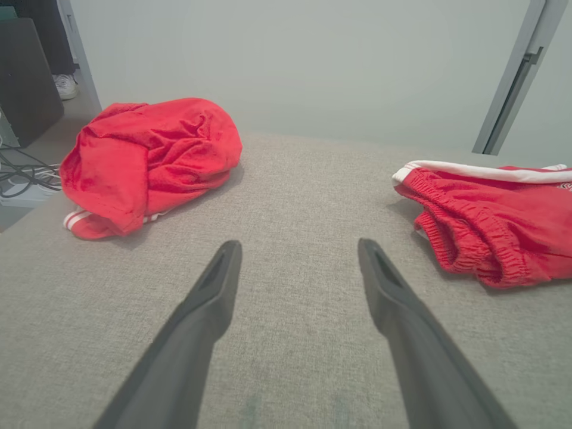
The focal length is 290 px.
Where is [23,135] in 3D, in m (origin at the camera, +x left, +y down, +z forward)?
(1.141, -0.344, 1.314)

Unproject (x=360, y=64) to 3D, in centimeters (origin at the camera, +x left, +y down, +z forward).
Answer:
(-16.2, -32.7, 63.6)

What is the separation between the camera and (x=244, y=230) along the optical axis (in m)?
0.256

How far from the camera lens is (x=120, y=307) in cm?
20.1

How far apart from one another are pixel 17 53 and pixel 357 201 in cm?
171.2

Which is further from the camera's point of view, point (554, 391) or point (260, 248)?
point (260, 248)

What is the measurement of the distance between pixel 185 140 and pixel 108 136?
78 mm

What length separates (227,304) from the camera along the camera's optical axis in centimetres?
8.4

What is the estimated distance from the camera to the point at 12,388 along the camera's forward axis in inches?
6.57

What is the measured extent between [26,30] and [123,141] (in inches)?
64.59

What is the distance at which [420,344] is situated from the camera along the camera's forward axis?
6.4 cm

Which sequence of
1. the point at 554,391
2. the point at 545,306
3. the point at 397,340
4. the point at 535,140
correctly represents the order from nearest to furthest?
1. the point at 397,340
2. the point at 554,391
3. the point at 545,306
4. the point at 535,140

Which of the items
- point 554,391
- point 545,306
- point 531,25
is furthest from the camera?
point 531,25

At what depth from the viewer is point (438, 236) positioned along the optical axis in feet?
0.724

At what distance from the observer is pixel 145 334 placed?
0.611 ft

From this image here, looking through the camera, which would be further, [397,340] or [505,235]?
[505,235]

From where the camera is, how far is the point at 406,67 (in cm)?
62.4

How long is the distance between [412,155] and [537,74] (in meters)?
0.466

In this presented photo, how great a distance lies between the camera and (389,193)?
11.95 inches

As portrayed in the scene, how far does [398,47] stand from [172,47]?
494 millimetres

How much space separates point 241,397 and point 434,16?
28.21 inches

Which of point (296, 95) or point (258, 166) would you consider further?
point (296, 95)

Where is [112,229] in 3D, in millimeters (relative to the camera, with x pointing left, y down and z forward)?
(139, 12, 243)
